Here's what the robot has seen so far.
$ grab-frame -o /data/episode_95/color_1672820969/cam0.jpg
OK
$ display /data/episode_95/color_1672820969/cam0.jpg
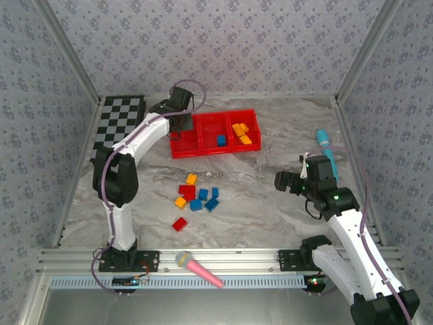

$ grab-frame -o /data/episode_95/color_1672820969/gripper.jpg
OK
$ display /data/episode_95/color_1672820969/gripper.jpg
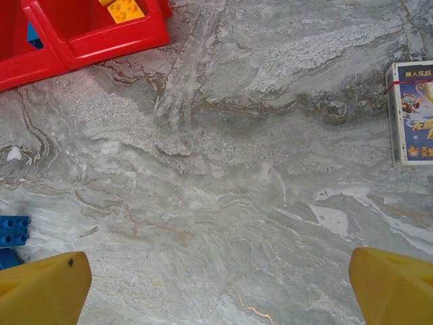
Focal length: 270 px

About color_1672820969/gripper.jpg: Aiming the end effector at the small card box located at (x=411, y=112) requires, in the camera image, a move up.
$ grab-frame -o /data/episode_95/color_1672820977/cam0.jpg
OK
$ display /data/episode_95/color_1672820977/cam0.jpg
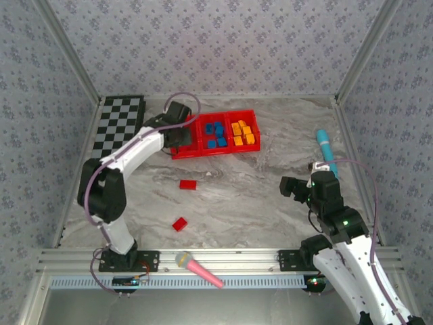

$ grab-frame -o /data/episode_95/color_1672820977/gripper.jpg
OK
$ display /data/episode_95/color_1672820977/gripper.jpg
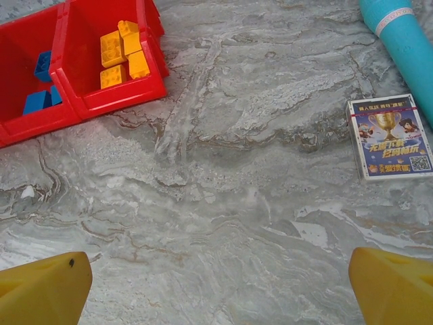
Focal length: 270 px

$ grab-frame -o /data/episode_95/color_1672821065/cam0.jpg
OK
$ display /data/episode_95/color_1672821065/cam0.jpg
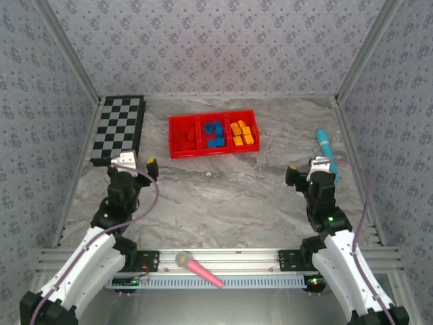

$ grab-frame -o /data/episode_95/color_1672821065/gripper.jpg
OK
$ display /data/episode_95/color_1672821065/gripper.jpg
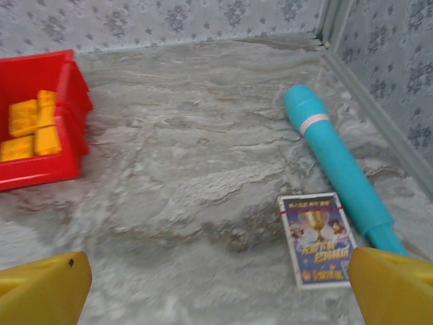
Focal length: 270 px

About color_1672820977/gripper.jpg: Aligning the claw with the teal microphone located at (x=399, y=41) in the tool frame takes 19.5 centimetres to the right and 7.0 centimetres up.
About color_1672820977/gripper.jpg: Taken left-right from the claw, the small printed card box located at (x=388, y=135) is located 16.5 centimetres to the right.
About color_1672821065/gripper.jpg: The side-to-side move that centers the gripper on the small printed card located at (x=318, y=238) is 9.1 centimetres to the right.
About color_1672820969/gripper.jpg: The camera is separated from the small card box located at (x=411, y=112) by 21.2 centimetres.
